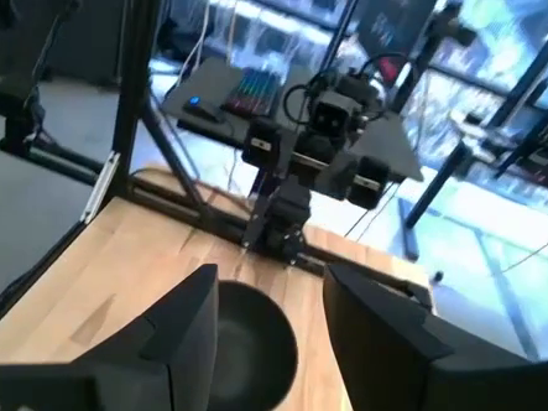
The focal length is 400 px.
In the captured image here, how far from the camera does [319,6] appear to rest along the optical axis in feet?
11.448

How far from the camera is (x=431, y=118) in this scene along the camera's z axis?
13.106ft

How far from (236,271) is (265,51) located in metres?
3.265

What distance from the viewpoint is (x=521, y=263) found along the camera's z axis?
3280 millimetres

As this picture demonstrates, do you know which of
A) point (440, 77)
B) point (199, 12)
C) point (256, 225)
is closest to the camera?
point (256, 225)

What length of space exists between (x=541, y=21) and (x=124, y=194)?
3.979 meters

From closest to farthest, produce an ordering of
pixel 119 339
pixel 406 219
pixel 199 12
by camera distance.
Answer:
pixel 119 339, pixel 406 219, pixel 199 12

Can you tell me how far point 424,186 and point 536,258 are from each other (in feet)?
3.408

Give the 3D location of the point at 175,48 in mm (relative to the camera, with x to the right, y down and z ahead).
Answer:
(-870, -1371, 3474)

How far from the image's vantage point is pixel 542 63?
3.632 meters

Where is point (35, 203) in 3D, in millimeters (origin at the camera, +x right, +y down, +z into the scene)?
(-1207, -10, 1928)

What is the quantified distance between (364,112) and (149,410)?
20.93 inches

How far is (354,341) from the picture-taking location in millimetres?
86

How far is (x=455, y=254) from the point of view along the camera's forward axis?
3044 mm

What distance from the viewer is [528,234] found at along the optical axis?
3.760 meters

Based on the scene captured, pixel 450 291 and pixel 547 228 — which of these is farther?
pixel 547 228

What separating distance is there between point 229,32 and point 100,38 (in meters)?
1.359

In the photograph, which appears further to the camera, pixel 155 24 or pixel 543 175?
pixel 543 175

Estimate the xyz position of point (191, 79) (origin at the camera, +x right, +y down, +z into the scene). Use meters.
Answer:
(-0.286, -0.432, 1.369)

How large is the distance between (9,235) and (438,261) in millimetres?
2601

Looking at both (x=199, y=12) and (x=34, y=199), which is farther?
(x=199, y=12)

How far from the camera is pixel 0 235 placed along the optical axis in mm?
1702

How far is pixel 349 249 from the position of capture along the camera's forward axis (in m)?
1.011
